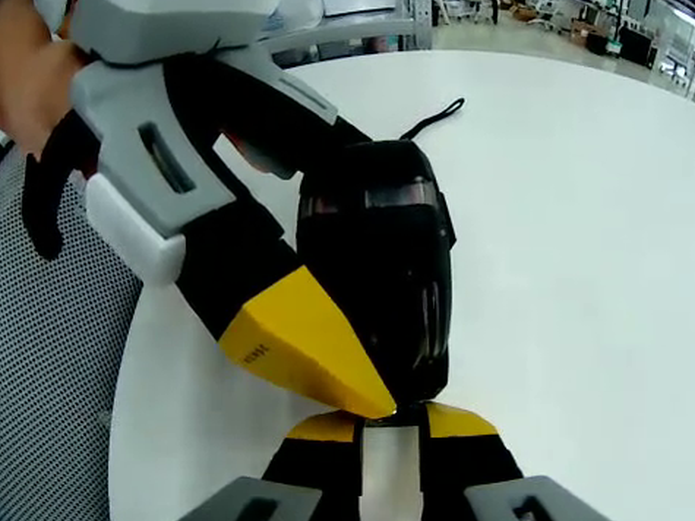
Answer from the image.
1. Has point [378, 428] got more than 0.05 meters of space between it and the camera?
yes
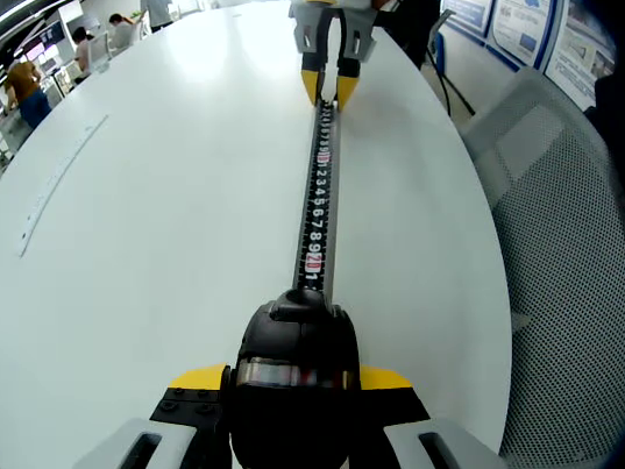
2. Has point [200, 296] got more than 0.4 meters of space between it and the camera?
no
